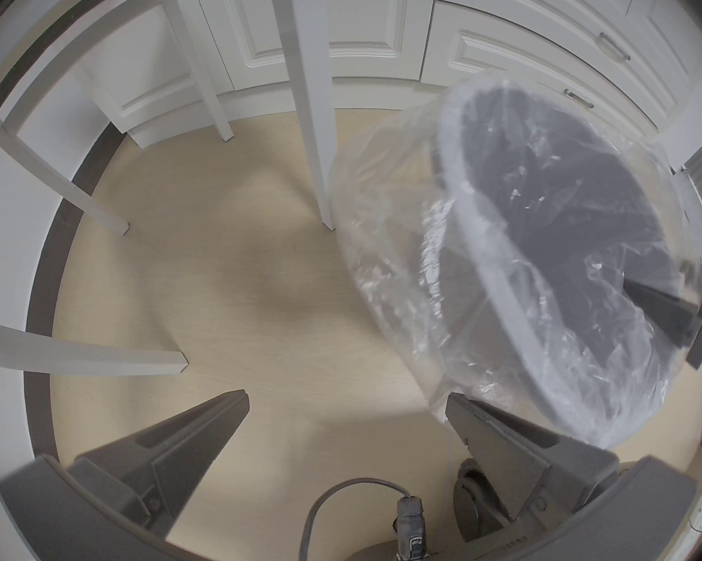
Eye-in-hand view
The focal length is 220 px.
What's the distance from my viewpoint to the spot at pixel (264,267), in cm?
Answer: 32.2
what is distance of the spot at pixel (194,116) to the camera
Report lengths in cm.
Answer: 40.8
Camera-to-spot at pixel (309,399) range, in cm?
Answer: 26.6
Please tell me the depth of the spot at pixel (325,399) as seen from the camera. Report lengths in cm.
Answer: 26.6
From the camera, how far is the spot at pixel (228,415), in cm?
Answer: 7.3
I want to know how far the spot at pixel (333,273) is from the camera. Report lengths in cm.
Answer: 31.8
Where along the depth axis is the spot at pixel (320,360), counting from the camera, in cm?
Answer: 28.1
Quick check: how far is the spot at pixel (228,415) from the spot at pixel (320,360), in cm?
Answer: 21.5
